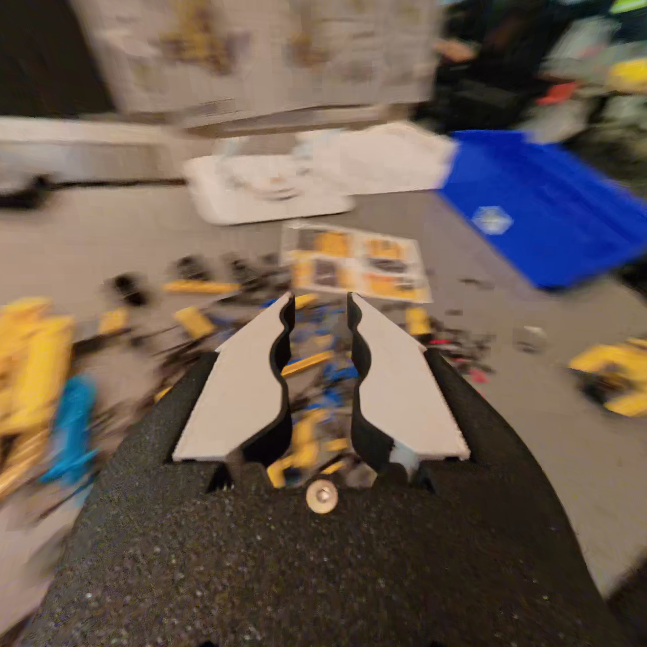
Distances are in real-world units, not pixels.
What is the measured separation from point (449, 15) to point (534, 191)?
2142mm

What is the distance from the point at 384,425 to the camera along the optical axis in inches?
2.73

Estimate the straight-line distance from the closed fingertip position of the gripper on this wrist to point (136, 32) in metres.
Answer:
0.241

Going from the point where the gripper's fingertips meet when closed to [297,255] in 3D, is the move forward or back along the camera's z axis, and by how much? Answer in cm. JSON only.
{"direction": "forward", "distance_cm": 21.3}

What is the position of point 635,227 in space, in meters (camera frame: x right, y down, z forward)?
(0.514, -0.158, 0.447)

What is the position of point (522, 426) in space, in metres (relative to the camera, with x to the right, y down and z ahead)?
(0.214, 0.110, 0.291)

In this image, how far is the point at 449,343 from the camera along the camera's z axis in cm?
33.0

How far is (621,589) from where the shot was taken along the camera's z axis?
0.248m

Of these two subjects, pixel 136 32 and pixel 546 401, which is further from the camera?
pixel 546 401

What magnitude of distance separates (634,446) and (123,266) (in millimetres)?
606

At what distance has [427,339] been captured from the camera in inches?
12.85

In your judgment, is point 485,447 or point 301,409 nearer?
point 485,447

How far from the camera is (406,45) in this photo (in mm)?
317

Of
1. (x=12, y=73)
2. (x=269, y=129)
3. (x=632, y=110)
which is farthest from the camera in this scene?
(x=632, y=110)

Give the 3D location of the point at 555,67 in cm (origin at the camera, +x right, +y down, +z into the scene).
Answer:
(186.1, -205.0, 217.8)

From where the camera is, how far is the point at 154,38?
0.200 meters

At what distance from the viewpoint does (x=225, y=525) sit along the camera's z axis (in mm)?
48

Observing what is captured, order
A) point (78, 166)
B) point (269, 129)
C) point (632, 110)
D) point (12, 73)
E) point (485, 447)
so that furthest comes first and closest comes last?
point (632, 110), point (78, 166), point (269, 129), point (12, 73), point (485, 447)

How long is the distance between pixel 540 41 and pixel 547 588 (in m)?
2.366

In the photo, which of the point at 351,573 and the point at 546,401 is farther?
the point at 546,401

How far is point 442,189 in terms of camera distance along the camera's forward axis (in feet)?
1.711

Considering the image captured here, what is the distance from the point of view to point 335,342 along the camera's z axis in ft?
0.972

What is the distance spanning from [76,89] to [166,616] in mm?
304

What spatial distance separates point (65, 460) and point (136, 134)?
1.610 feet

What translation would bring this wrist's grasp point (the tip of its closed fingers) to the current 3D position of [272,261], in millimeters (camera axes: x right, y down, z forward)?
(-63, -61, 178)

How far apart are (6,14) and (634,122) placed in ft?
19.085

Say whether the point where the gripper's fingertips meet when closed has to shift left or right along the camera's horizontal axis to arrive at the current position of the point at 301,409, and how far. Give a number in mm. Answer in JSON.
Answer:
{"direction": "left", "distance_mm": 21}
